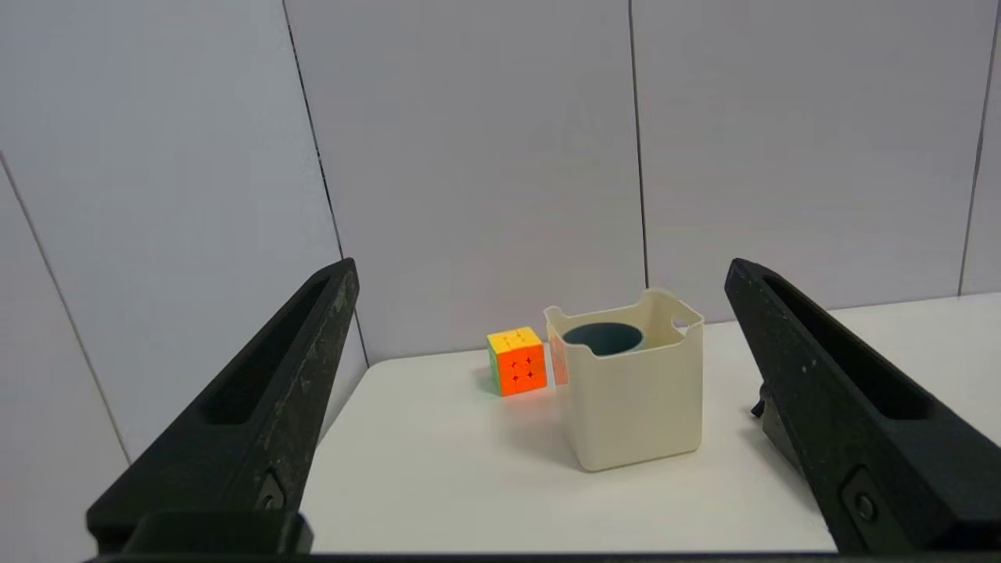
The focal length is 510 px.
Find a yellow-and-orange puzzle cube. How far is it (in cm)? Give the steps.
Pixel: (516, 345)
Opposite edges: (511, 330), (524, 391)
Apparent size = sqrt((524 - 511)^2 + (391 - 330)^2) = 62 px
Physical size: about 7.3 cm
Distance = focal length * physical size / apparent size = 510 * 7.3 / 62 = 60.0 cm
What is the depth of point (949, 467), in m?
0.066
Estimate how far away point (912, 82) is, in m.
0.575
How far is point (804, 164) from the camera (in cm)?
61.2
